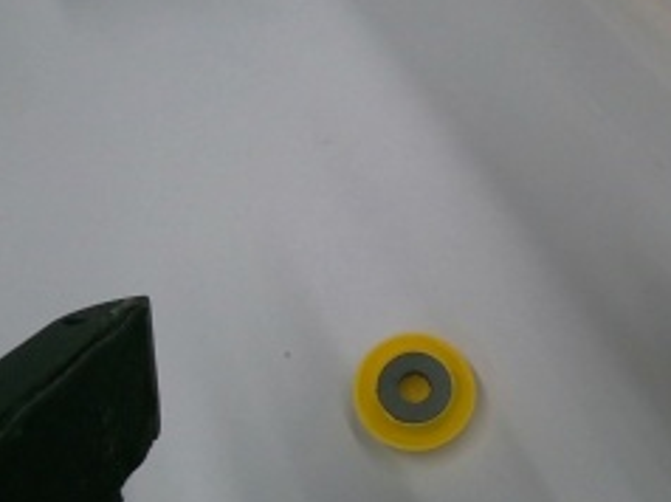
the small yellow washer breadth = 29 mm
